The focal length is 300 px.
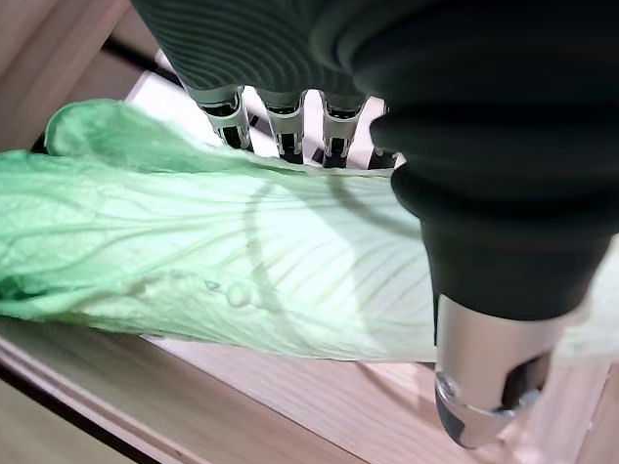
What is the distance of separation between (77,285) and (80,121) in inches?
3.19

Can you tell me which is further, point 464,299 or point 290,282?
point 290,282

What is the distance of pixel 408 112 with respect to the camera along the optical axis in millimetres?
58

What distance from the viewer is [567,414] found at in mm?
133

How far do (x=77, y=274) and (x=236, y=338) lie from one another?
0.169 feet

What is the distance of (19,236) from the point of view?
9.2cm

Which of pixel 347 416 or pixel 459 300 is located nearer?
pixel 459 300

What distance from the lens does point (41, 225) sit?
3.75 inches

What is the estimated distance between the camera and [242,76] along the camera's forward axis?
0.272ft

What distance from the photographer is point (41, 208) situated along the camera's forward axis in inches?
3.85

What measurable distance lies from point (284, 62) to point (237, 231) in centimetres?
5.0

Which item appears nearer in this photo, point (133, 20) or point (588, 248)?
point (588, 248)

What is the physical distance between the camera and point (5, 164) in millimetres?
106

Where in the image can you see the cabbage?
[191, 262]

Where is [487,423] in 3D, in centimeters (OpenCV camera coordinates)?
(4.1, 4.5, 6.8)

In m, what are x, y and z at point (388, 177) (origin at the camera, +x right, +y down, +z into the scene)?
(0.028, -0.019, 0.108)

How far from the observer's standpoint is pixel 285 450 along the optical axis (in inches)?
3.78

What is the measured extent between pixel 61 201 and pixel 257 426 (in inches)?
3.82
